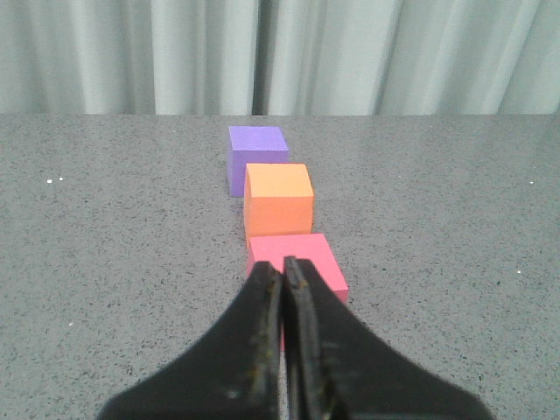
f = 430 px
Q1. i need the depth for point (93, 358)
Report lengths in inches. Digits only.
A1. 11.7

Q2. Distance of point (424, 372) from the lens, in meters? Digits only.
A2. 0.067

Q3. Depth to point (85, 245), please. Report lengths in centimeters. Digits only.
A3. 39.1

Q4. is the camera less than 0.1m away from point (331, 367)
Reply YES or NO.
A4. YES

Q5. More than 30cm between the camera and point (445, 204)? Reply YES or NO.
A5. YES

